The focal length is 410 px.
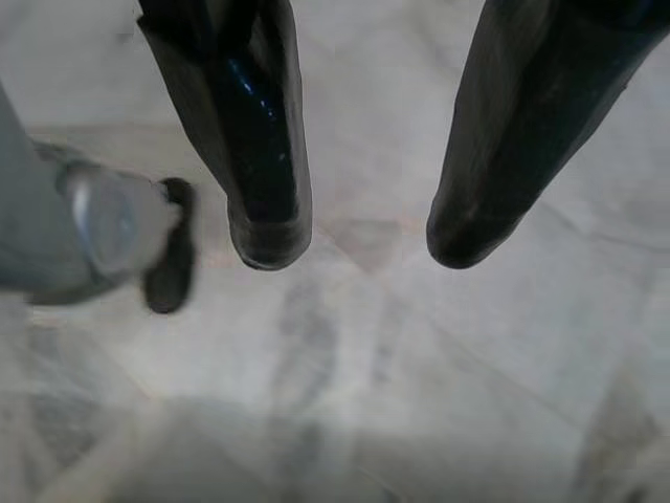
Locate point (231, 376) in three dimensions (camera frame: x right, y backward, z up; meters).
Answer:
(-0.145, -0.573, -0.169)

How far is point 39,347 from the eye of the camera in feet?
1.817

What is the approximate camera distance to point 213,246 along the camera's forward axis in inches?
23.29

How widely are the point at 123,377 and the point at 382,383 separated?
0.359m

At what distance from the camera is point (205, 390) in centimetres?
56.7

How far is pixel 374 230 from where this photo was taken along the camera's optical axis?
0.613 meters

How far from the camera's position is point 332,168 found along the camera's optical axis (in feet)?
2.025

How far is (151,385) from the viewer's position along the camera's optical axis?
1.839ft

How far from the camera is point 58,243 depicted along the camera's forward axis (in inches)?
8.82

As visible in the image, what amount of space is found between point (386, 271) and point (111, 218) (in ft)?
1.337

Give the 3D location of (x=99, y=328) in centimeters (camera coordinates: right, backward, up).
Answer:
(-32.5, -56.4, -10.1)

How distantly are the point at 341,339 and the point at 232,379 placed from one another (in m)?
0.162

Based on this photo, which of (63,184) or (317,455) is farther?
(317,455)

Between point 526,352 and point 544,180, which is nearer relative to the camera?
point 544,180

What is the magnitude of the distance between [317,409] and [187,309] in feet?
0.753

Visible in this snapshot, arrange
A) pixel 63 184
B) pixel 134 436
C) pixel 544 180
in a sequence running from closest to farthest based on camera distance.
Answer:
pixel 544 180, pixel 63 184, pixel 134 436

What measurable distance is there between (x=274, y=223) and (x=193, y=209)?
54.9 cm

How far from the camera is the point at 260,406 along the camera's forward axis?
22.51 inches

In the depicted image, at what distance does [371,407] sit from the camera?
58.7 centimetres

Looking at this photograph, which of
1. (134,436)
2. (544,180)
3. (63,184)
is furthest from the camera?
(134,436)

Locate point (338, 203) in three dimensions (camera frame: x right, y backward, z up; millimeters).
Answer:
(3, -612, 76)

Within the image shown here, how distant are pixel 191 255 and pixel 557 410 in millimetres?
592

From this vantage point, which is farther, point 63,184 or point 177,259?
point 177,259
